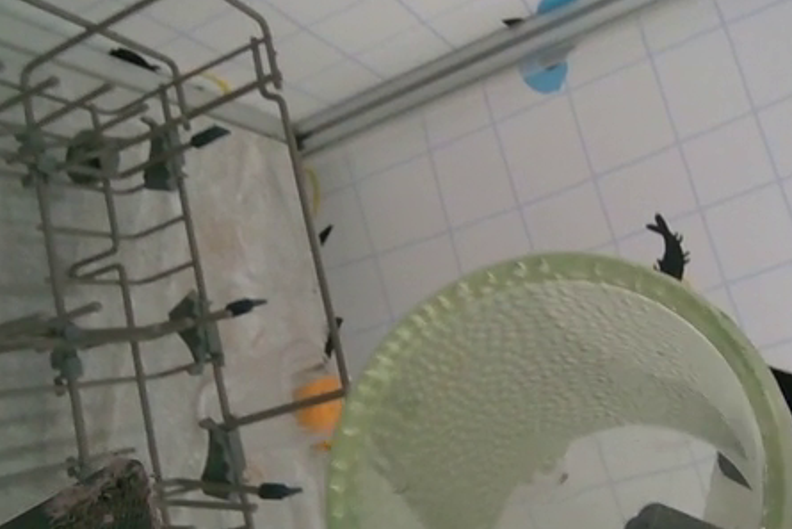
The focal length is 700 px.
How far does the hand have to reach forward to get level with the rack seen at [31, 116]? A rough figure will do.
30 cm

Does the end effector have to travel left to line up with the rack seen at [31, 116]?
yep

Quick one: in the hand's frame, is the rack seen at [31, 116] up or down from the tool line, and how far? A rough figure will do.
down: 4 cm

